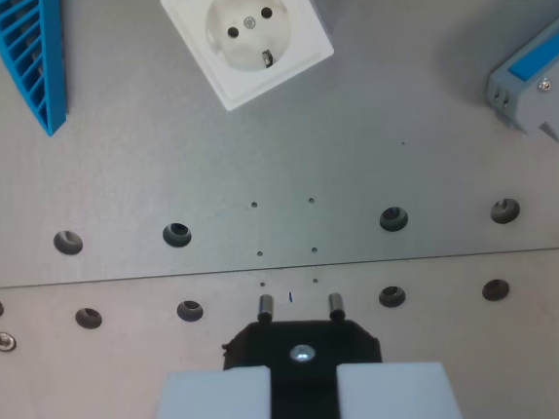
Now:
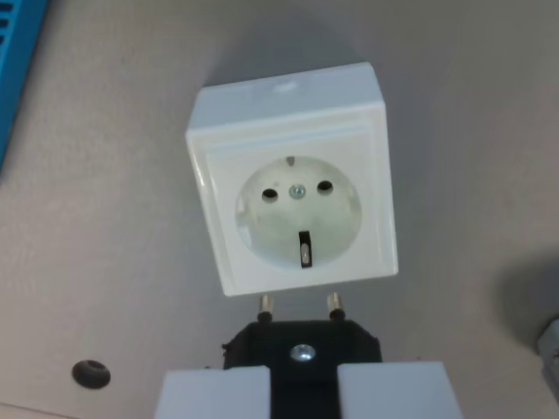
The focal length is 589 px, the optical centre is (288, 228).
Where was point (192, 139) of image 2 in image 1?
[164, 1]
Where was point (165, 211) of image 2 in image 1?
[180, 88]
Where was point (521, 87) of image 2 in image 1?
out of view
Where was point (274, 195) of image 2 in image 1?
[236, 32]
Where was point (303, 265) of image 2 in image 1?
[267, 66]
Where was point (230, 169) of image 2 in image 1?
[193, 11]
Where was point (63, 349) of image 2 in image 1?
[151, 220]
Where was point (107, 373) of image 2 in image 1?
[188, 231]
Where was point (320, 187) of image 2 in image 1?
[264, 15]
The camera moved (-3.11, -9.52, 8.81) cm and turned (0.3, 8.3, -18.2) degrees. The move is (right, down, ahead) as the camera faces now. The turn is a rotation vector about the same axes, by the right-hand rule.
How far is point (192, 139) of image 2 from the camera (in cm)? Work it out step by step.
In image 1: (164, 1)
Lens distortion: small
Without the rotation = (164, 1) rotated by (-0.3, -8.3, 18.2) degrees = (154, -45)
Parallax in y = -45 - 139 = -184 px
Pixels from centre = -45 - 228 = -273 px
Depth = (focal length * move down - pixels from centre * move ahead) / parallax = (589 * (-9.52) - (-273) * 8.81) / (-184) = (-5607.28 - (-2405.13)) / (-184) = -3202.15 / (-184) = 17.4 cm
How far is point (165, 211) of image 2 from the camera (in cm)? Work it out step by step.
In image 1: (180, 88)
Lens distortion: small
Without the rotation = (180, 88) rotated by (-0.3, -8.3, 18.2) degrees = (142, 46)
Parallax in y = 46 - 211 = -165 px
Pixels from centre = 46 - 228 = -182 px
Depth = (focal length * move down - pixels from centre * move ahead) / parallax = (589 * (-9.52) - (-182) * 8.81) / (-165) = (-5607.28 - (-1603.42)) / (-165) = -4003.86 / (-165) = 24.3 cm
